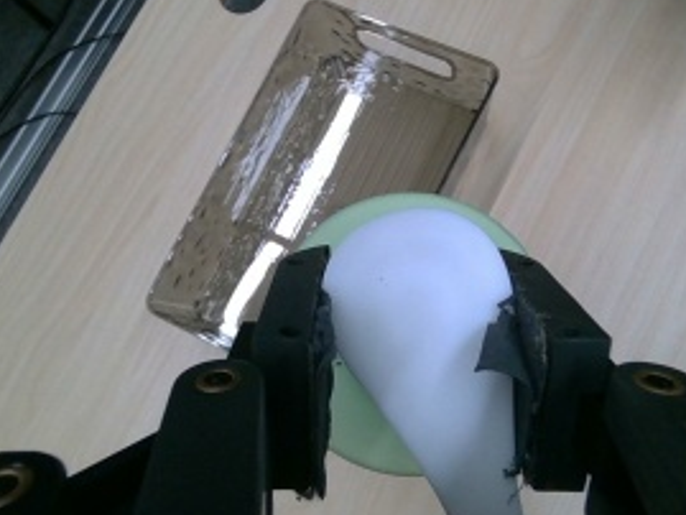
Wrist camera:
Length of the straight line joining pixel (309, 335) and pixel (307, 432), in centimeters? Roughly 1.4 centimeters
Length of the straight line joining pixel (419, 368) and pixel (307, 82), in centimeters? Roughly 42.3 centimeters
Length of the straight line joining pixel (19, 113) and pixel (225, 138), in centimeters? Roughly 105.6 centimeters
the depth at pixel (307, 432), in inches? Roughly 3.1 inches
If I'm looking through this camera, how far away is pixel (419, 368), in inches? Roughly 3.6 inches
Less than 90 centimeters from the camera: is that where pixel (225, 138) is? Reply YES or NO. YES
